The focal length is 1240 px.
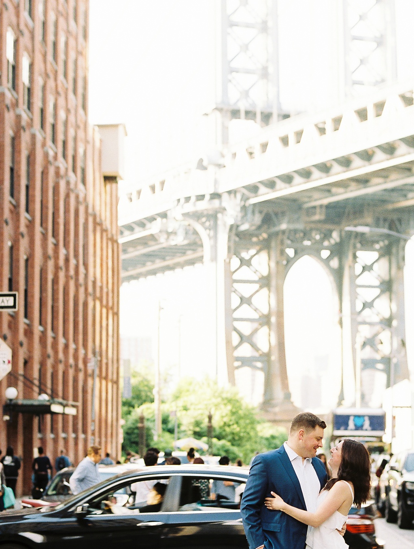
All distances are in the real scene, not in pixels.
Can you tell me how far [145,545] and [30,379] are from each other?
2901 cm

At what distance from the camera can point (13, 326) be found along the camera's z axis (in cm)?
3853

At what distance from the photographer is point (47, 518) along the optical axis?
40.1ft

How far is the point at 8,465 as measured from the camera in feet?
88.4

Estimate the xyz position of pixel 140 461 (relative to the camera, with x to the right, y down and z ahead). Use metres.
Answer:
(-1.78, 5.04, 33.29)

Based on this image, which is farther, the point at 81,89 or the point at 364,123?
the point at 364,123

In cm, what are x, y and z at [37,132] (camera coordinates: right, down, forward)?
(-577, -484, 4258)

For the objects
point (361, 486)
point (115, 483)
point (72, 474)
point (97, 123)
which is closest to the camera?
point (361, 486)

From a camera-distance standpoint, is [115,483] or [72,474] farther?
[72,474]

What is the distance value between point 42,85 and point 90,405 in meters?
15.6

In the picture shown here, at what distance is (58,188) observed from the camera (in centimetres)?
4746

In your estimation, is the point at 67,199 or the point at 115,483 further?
the point at 67,199

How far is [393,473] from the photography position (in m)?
28.7

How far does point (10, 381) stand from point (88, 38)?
2295 cm

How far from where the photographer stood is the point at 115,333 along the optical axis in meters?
64.4

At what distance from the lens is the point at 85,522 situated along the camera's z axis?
12.1 metres

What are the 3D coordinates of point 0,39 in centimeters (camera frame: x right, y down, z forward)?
(-622, -710, 3766)

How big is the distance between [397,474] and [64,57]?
89.8 feet

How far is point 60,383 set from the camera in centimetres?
4682

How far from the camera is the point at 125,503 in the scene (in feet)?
40.5

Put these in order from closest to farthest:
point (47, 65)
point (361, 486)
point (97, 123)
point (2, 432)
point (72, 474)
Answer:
point (361, 486) → point (72, 474) → point (2, 432) → point (47, 65) → point (97, 123)

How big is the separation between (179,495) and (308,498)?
5.42 metres

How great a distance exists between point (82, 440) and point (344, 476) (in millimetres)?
45258
